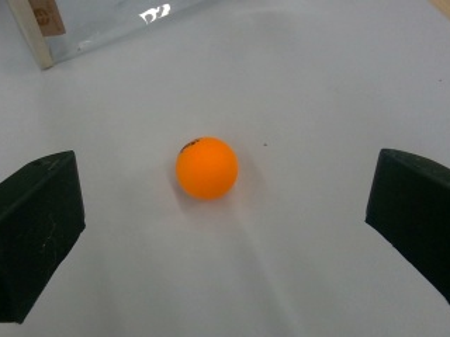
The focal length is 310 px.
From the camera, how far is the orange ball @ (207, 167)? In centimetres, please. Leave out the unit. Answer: 18.0
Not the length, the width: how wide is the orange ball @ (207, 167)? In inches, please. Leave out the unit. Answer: 1.5
